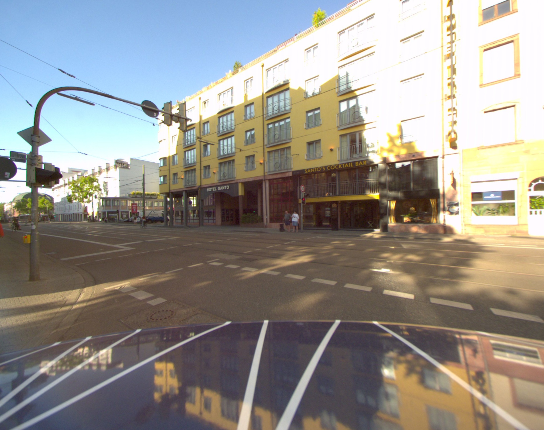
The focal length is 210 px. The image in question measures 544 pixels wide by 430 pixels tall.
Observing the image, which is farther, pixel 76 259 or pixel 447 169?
pixel 447 169

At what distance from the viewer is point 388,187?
1535cm

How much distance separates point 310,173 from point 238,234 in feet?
26.6

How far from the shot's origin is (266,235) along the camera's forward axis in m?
16.5

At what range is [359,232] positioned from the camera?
16255mm

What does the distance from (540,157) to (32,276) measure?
862 inches

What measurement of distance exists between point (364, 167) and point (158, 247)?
14.7 metres

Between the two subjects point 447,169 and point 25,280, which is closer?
point 25,280

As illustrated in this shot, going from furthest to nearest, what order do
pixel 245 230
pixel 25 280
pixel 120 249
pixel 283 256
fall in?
pixel 245 230 → pixel 120 249 → pixel 283 256 → pixel 25 280

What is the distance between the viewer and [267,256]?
8.00 meters

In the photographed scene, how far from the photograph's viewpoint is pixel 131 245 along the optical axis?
462 inches

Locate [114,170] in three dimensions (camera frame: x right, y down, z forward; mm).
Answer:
(-46188, -12910, 60943)

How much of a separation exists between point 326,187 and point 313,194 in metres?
1.19

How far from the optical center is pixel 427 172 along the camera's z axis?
14106 millimetres

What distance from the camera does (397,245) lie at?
10740 mm

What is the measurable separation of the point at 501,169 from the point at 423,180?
3.52 metres

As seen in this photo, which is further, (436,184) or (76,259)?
(436,184)

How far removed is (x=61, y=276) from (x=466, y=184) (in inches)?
762

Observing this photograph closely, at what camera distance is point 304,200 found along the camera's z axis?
663 inches

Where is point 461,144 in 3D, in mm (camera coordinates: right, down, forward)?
(11331, -4217, 13031)

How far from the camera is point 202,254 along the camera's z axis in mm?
8752

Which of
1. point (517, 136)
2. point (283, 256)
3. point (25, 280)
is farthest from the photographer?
point (517, 136)

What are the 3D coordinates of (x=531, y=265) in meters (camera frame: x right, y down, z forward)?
(7.51, 1.46, 6.37)
